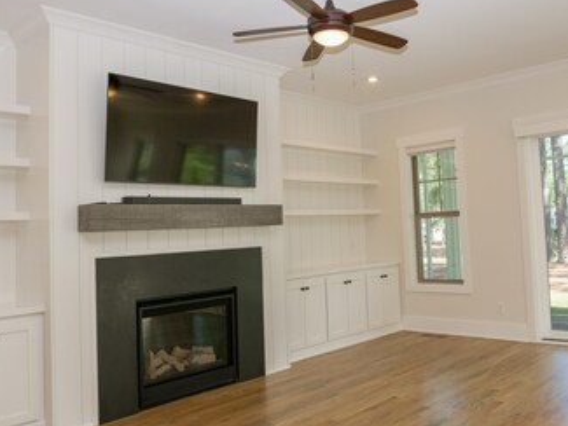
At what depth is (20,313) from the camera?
13.0ft

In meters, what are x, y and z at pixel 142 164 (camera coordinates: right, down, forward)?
(-1.04, -0.37, 4.39)

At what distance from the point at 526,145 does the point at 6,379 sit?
4.97m

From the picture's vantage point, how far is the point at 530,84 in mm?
5365

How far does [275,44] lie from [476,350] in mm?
3490

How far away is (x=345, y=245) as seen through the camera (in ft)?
22.2

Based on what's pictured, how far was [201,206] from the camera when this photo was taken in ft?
15.0

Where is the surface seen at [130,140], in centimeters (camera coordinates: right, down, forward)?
(-110, -54, 431)

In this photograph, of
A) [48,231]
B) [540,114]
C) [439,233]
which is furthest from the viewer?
[439,233]

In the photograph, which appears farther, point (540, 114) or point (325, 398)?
point (540, 114)

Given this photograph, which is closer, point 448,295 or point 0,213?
point 0,213

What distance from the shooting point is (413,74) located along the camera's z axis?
5543mm

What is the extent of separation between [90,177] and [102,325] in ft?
3.52

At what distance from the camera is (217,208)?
466cm

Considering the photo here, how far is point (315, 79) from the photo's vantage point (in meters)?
5.75

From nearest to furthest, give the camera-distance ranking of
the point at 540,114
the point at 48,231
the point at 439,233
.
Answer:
the point at 48,231 → the point at 540,114 → the point at 439,233

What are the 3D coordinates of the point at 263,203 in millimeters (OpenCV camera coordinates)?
(-164, -89, 5146)

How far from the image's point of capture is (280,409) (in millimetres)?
3999

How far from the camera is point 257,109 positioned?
5081 mm

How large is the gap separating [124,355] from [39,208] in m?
1.20

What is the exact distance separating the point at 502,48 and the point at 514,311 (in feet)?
9.00

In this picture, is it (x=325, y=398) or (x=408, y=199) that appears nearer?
(x=325, y=398)

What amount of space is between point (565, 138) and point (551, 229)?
98 centimetres
